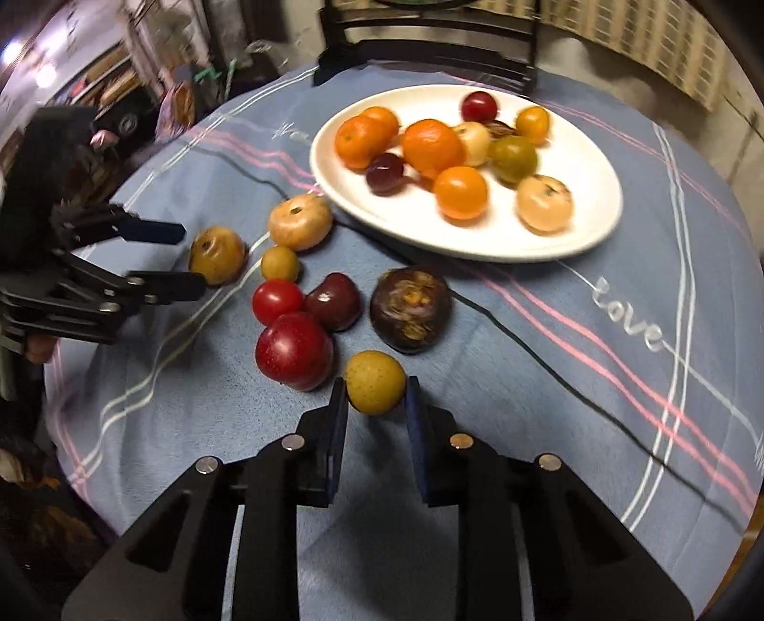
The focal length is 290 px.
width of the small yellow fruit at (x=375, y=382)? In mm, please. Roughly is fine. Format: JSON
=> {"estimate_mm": 24}
